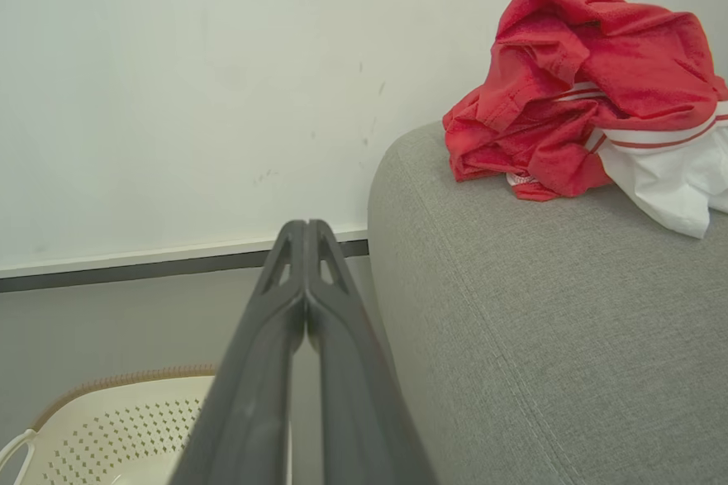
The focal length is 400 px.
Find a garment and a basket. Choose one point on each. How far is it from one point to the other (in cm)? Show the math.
Garment: at (597, 108), depth ≈ 30.1 cm
Basket: at (106, 439), depth ≈ 50.7 cm
Gap in the image plane ≈ 61.2 cm
Depth gap = 50.7 - 30.1 = 20.6 cm
Straight-line distance = √(gap in the image plane² + depth gap²) = √(61.2² + 20.6²) = 64.6 cm
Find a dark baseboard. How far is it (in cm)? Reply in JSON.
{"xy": [355, 249], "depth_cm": 79.1}
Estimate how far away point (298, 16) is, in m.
0.594
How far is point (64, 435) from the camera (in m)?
0.466
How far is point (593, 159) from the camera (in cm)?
31.1
